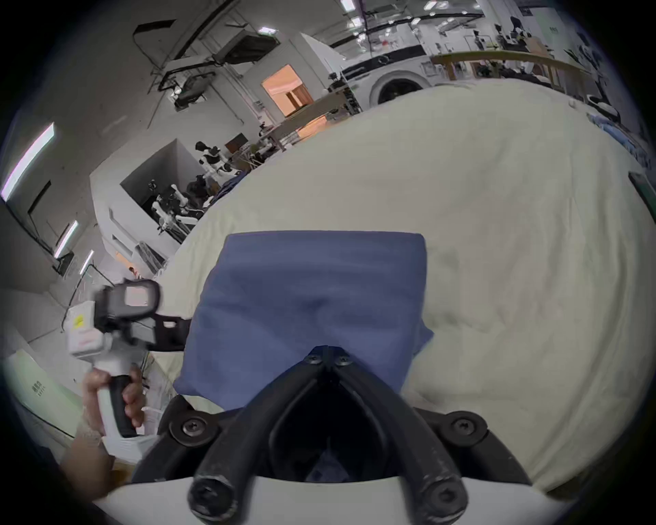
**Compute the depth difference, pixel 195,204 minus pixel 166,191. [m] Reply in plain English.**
Pixel 195,204 is more remote from the camera than pixel 166,191 by 1.87 m.

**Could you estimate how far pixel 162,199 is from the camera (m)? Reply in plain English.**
The camera is separated from pixel 162,199 by 2.21 m.

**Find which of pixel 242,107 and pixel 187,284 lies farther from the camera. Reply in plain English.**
When pixel 242,107 and pixel 187,284 are compared by camera distance, the farther is pixel 242,107.

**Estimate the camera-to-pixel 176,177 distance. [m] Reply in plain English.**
Pixel 176,177 lies at roughly 4.18 m from the camera.

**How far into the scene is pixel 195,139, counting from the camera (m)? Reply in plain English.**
From the viewpoint of this photo, pixel 195,139 is 3.66 m away.

